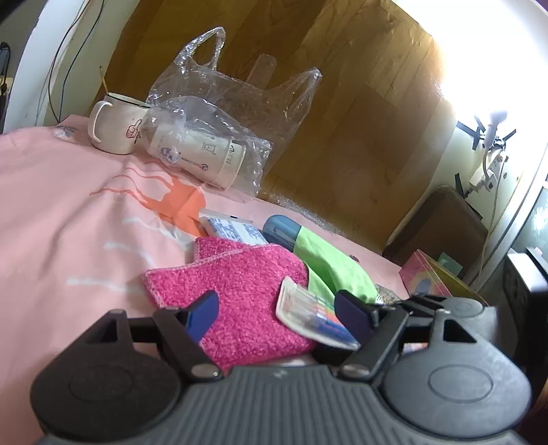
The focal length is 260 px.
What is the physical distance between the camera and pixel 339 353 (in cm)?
18.3

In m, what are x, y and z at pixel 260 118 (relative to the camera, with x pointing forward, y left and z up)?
(0.443, 0.037, 0.214)

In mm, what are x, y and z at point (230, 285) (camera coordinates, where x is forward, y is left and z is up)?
(187, 37, -40)

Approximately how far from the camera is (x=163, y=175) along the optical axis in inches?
13.06

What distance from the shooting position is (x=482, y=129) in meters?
0.482

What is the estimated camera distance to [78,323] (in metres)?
0.100

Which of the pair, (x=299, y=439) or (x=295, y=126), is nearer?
(x=299, y=439)

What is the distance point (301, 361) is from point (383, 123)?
478 mm

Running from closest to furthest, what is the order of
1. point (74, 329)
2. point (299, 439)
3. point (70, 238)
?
point (299, 439), point (74, 329), point (70, 238)

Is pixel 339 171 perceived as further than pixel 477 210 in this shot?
No

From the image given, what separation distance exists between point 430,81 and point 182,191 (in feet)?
1.835

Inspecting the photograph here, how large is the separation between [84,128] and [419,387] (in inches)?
20.48

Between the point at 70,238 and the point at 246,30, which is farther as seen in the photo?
the point at 246,30

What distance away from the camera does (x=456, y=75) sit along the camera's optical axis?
1.371ft

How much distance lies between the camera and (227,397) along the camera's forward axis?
0.159 feet

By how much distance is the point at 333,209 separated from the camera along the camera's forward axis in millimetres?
555

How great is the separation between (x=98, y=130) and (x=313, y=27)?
1.381 feet

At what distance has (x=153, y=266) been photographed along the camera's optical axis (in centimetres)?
16.9

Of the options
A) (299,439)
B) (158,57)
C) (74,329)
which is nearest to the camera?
(299,439)

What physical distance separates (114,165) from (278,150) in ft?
0.993

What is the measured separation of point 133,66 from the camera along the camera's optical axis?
1.180 ft

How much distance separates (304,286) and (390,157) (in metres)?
0.401

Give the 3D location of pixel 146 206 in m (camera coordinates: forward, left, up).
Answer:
(0.241, 0.140, 0.028)
